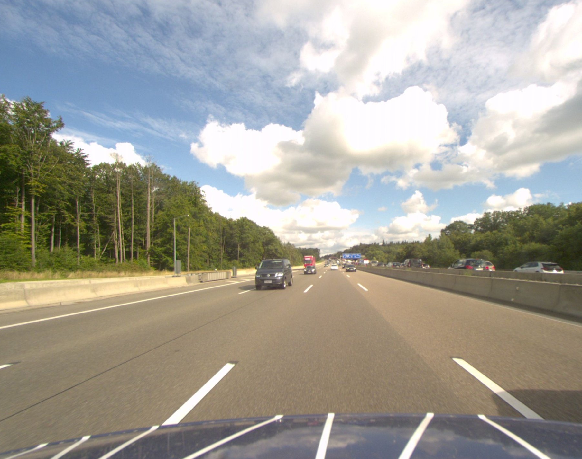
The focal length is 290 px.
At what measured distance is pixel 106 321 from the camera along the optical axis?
10.2 meters

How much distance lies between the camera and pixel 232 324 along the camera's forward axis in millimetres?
8385

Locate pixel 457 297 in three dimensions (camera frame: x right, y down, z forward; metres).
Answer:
(7.50, 3.01, 11.88)

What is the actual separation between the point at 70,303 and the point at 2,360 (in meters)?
10.5

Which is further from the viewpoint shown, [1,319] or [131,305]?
[131,305]

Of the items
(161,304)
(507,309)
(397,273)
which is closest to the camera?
(507,309)

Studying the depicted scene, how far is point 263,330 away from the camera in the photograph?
7.53m

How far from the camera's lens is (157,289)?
2231 cm

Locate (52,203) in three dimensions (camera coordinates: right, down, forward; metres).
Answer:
(-47.39, -4.49, 68.32)

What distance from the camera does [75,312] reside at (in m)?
12.7

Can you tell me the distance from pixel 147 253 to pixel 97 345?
274ft

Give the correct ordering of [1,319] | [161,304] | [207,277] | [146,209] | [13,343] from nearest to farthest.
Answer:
[13,343] → [1,319] → [161,304] → [207,277] → [146,209]

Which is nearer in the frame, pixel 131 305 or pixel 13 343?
pixel 13 343

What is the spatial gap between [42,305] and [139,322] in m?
7.38

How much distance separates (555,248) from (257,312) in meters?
53.4

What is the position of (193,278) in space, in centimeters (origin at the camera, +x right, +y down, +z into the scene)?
(-863, 462, 2809)

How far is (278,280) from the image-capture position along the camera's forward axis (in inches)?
716

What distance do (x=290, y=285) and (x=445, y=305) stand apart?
13.0 m

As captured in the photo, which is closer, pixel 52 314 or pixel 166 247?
pixel 52 314

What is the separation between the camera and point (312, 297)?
47.3 feet

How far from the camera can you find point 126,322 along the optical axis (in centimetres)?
991

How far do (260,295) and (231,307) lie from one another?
397cm

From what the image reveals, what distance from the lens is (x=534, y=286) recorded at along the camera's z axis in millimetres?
8034
